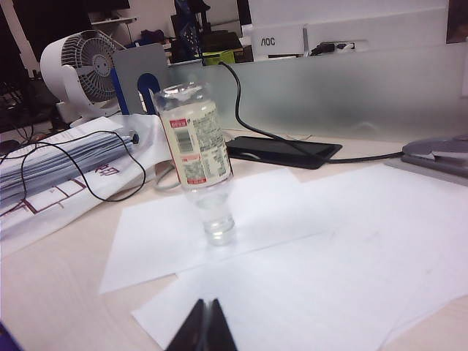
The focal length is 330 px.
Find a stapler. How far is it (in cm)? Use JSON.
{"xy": [439, 153], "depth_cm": 48.5}
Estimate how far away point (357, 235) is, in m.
0.396
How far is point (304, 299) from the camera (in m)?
0.325
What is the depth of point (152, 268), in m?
0.411
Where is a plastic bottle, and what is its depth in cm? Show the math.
Position in the image: (186, 106)
Edges: (177, 172), (227, 156)
Span in the image = √((227 − 177)² + (172 − 156)²) = 52 px
Actual span ≈ 6.0 cm
Distance = focal length × actual span / span in the image = 330 × 6.0 / 52 = 38.1 cm
